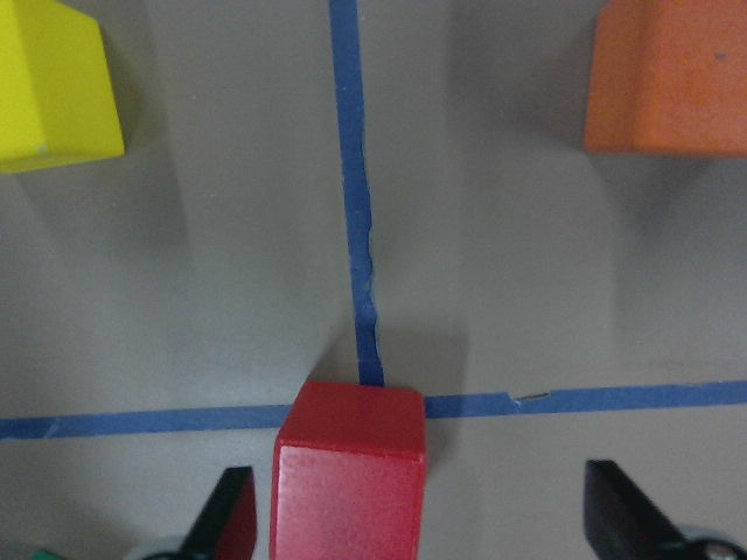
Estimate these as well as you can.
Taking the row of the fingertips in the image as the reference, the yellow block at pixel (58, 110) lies above it.
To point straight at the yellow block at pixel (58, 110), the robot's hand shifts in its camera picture up.
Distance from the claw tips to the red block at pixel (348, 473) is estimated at 1.0 in.
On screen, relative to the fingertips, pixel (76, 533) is lower.
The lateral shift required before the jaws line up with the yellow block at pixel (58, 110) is 4.4 in to the left.
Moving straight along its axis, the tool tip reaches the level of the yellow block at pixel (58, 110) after 0.7 in.
